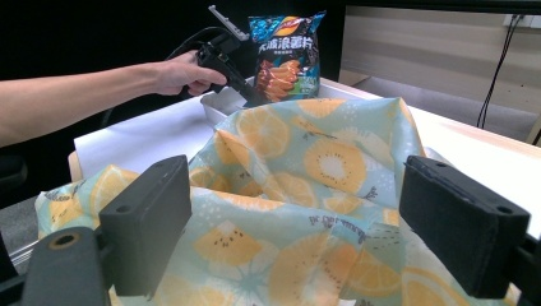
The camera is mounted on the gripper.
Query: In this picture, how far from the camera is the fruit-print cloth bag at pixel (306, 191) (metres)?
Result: 0.235m.
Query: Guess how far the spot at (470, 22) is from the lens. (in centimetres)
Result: 119.4cm.
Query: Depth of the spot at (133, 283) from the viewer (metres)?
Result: 0.069m.
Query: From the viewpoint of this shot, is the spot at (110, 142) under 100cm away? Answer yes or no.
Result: Yes.
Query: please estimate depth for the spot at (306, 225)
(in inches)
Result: 5.2in.
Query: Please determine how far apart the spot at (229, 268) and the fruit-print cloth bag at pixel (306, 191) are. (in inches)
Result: 4.5in.
